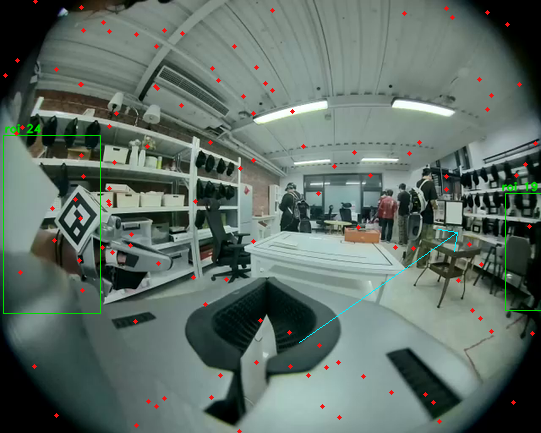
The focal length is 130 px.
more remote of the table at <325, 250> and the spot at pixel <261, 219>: spot at pixel <261, 219>
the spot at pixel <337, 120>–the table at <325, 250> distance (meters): 2.98
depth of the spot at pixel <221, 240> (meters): 1.47
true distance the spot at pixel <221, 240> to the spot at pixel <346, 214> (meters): 3.01
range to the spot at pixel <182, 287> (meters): 1.33
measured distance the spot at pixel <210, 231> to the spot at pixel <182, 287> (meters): 0.94
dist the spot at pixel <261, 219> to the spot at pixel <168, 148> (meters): 2.67
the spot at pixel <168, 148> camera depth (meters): 1.40
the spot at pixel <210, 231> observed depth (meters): 1.94
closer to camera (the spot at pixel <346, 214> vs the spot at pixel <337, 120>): spot at pixel <337, 120>
